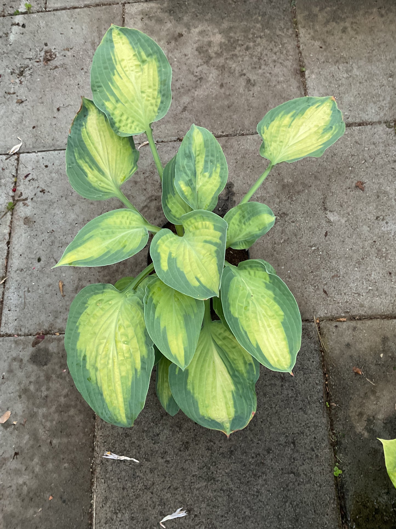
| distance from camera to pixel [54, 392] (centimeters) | 70 |
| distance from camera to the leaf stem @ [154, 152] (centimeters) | 60 |
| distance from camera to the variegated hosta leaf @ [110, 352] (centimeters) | 49 |
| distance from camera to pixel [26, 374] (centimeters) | 71 |
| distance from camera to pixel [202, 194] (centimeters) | 53 |
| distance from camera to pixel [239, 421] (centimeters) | 53 |
